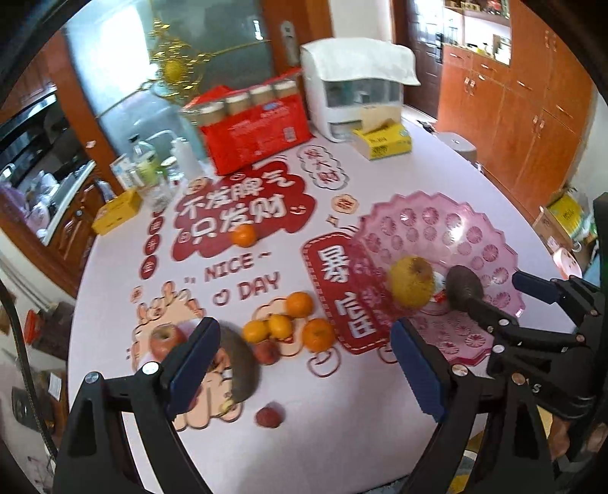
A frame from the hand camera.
Could you estimate how far the loose orange at (x=318, y=334) is from the camera? Answer in cm. Answer in a sentence.
From the viewpoint of this photo, the loose orange at (x=318, y=334) is 27.8 centimetres away.
For this image, determine the depth of point (x=395, y=142). Answer in cm. Answer in a sentence.
From the look of it, point (x=395, y=142) is 49.8 centimetres from the camera.
Is point (x=482, y=148) or point (x=453, y=180) the nearer one? Answer in a sentence.
Of point (x=482, y=148) and point (x=453, y=180), the lower depth value goes to point (x=453, y=180).
Work out how far the loose orange at (x=318, y=334) is from point (x=395, y=142). Answer in cm. Answer in a sentence.
The distance from the loose orange at (x=318, y=334) to point (x=395, y=142) is 48.8 centimetres.
Estimate the real-world distance between point (x=453, y=180) and point (x=113, y=265). Answer in cm. Answer in a sentence.
The 3D distance between point (x=453, y=180) and point (x=113, y=265) comes to 88.2 centimetres.
How much distance separates the camera from point (x=387, y=442)? Answer in cm. Answer in a sentence.
From the viewpoint of this photo, point (x=387, y=442) is 21.1 centimetres away.
